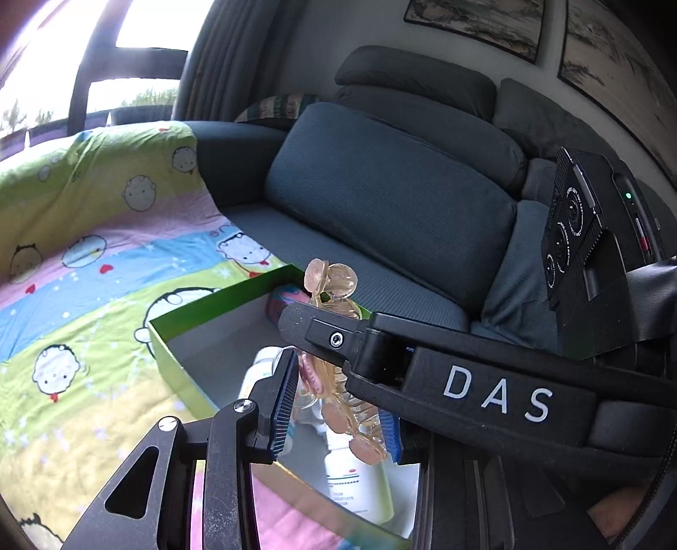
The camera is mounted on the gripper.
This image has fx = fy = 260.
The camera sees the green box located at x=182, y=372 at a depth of 157 mm.
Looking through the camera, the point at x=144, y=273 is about 315 mm away.
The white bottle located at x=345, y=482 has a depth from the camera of 145 mm.
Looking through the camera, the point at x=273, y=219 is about 630 mm away.
